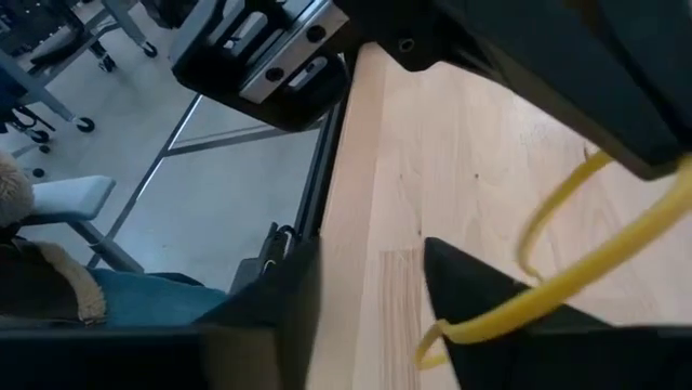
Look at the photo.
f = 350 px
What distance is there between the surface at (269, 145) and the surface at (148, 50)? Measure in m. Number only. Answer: 2.51
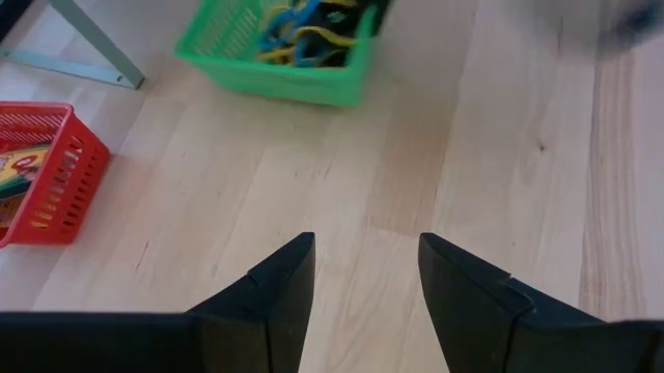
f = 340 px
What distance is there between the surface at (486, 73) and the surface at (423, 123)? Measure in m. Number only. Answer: 0.07
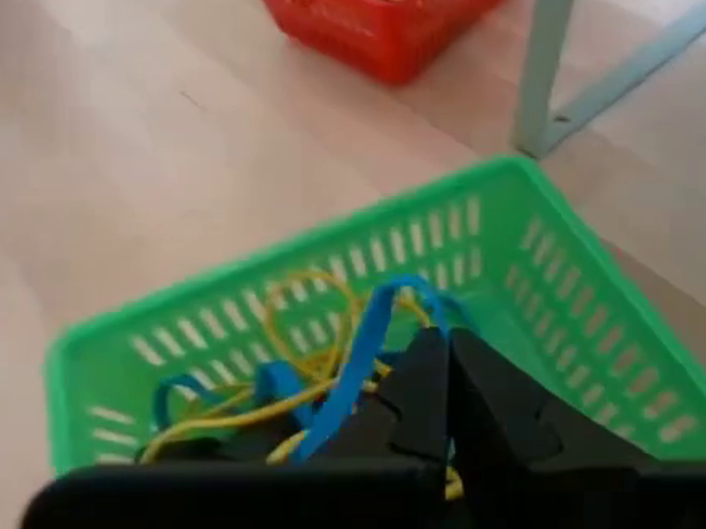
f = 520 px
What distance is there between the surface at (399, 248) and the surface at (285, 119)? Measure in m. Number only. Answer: 0.13
